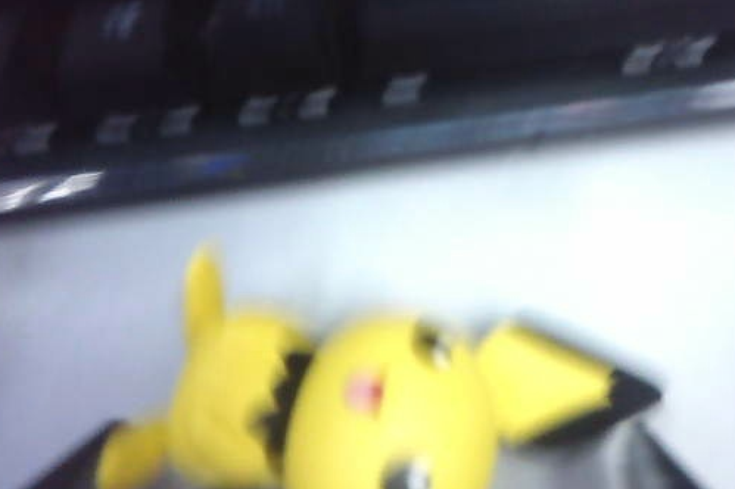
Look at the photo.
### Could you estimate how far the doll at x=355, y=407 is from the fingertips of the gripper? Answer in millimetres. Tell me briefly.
15 millimetres from the fingertips.

